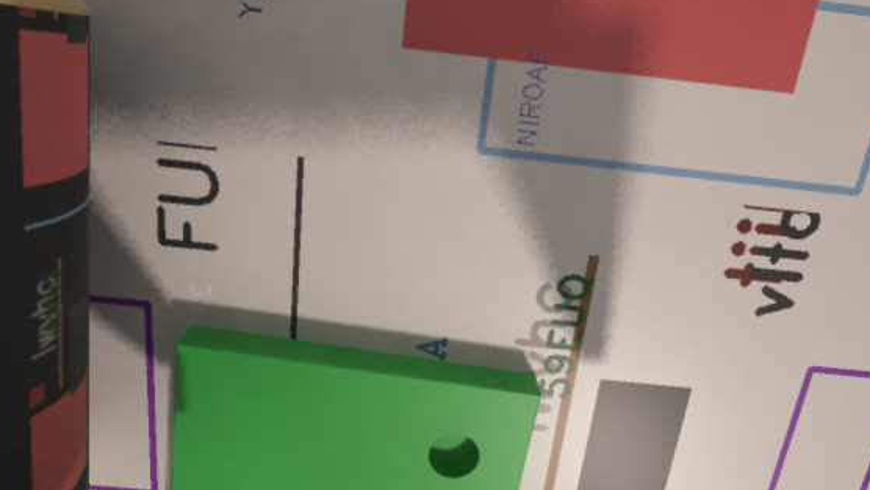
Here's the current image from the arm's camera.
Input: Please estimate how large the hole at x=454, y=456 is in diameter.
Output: 1.2 centimetres
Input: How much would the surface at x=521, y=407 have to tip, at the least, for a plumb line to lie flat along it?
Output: 90 degrees
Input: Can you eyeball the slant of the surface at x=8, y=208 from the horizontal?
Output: 70 degrees
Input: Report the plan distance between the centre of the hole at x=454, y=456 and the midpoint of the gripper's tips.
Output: 0.4 centimetres
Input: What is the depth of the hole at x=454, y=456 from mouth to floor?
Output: 0.6 centimetres
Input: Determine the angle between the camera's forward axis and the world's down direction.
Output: 15 degrees
